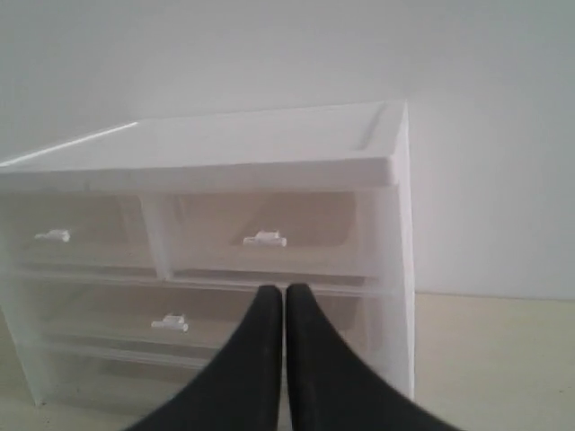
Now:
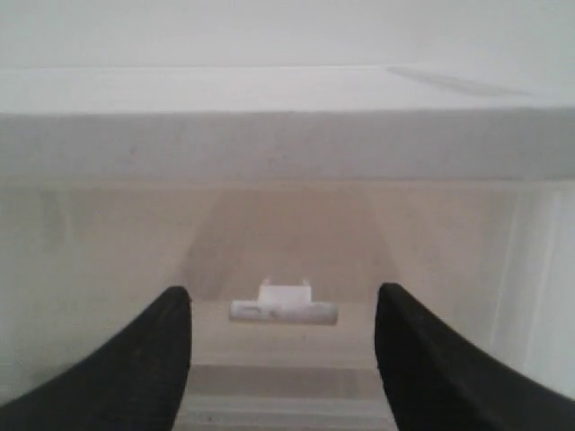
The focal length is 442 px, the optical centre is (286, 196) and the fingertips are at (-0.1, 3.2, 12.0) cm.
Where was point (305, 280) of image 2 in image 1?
[276, 229]
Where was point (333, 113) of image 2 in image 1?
[270, 161]
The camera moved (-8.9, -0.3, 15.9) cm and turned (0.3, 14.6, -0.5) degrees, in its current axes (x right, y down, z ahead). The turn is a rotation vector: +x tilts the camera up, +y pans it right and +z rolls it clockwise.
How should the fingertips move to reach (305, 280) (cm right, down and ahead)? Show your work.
In image 1: (276, 229)
Lens distortion: small
Corrected for the turn = (276, 229) rotated by (-0.3, -14.6, 0.5) degrees = (160, 232)
Disparity in x = 160 - 305 = -145 px
Pixels from centre = 160 - 286 = -126 px
Depth = (focal length * move right - pixels from centre * move ahead) / disparity = (442 * (-8.9) - (-126) * 15.9) / (-145) = (-3933.8 - (-2003.4)) / (-145) = -1930.4 / (-145) = 13.3 cm
Right of the camera = (x - centre x) * depth / focal length = (305 - 286) * 13.3 / 442 = 0.6 cm
Down from the camera = (y - centre y) * depth / focal length = (280 - 196) * 13.3 / 442 = 2.5 cm
Offset = (right, down, depth) - fingertips = (0.6, 2.5, 13.3) - (-0.1, 3.2, 12.0) = (0.7, -0.7, 1.3) cm
Between the fingers? maybe
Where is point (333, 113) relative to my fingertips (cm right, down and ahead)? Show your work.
In image 1: (270, 161)
Lens distortion: small
Corrected for the turn = (270, 161) rotated by (-0.3, -14.6, 0.5) degrees = (154, 161)
Disparity in x = 154 - 333 = -179 px
Pixels from centre = 154 - 286 = -132 px
Depth = (focal length * move right - pixels from centre * move ahead) / disparity = (442 * (-8.9) - (-132) * 15.9) / (-179) = (-3933.8 - (-2098.8)) / (-179) = -1835 / (-179) = 10.3 cm
Right of the camera = (x - centre x) * depth / focal length = (333 - 286) * 10.3 / 442 = 1.1 cm
Down from the camera = (y - centre y) * depth / focal length = (113 - 196) * 10.3 / 442 = -1.9 cm
Offset = (right, down, depth) - fingertips = (1.1, -1.9, 10.3) - (-0.1, 3.2, 12.0) = (1.2, -5.1, -1.7) cm
Between the fingers? no
